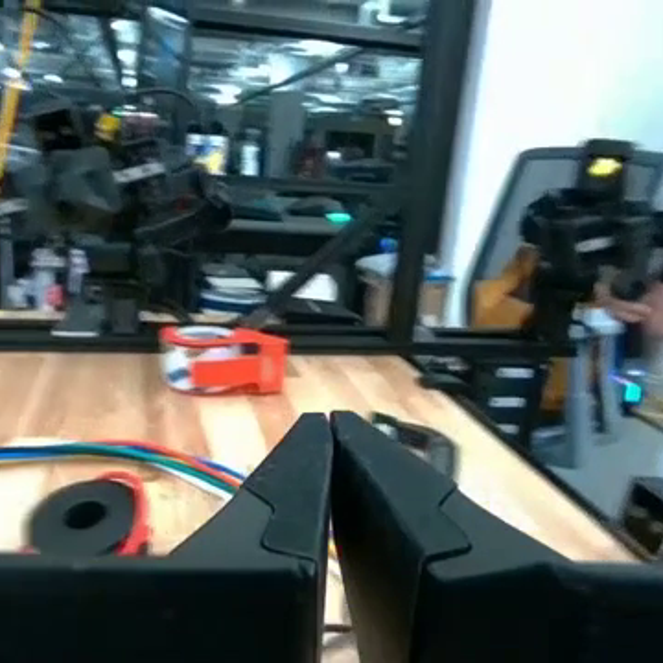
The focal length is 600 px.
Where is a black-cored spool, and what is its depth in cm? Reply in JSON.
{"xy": [80, 523], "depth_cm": 35.8}
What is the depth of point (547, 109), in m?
3.05
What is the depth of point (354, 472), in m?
0.08
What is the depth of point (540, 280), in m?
0.85
